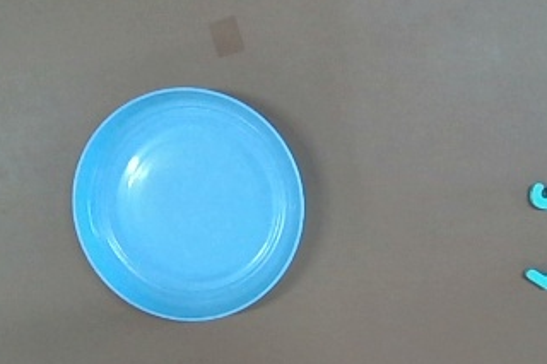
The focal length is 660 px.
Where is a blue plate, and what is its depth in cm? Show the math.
Position in the image: (187, 190)
Edge pixels: (188, 88), (188, 320)
Size in the image = 320 − 88 = 232 px
True size ≈ 19.8 cm
Depth = focal length × true size ÷ size in the image = 660 × 19.8 ÷ 232 = 56.3 cm
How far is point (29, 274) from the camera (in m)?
0.601
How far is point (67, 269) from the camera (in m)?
0.599
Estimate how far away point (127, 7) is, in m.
0.559
